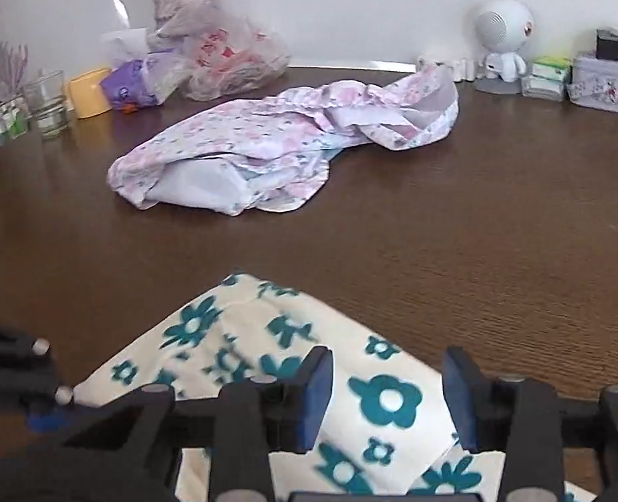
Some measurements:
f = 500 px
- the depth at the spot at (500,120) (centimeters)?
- 53.1 centimeters.
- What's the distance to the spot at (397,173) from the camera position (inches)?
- 17.6 inches.
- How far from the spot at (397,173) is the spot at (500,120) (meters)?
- 0.180 meters.
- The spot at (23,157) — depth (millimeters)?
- 741 millimeters.
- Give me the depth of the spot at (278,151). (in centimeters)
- 45.7 centimeters.
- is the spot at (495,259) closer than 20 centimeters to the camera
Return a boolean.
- False
